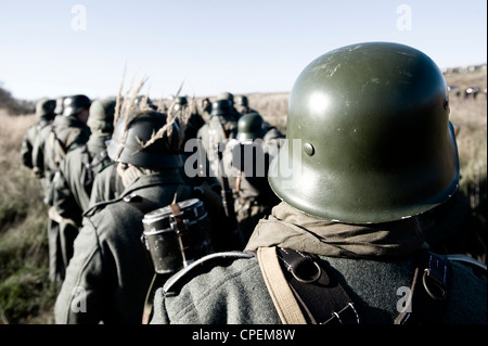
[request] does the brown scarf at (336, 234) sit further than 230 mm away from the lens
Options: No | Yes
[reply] Yes
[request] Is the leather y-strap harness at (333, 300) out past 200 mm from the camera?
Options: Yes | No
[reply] Yes
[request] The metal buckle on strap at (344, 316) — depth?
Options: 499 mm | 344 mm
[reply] 499 mm
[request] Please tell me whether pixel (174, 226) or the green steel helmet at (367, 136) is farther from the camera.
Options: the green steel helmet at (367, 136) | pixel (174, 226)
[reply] pixel (174, 226)
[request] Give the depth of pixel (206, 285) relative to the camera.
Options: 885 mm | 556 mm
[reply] 556 mm
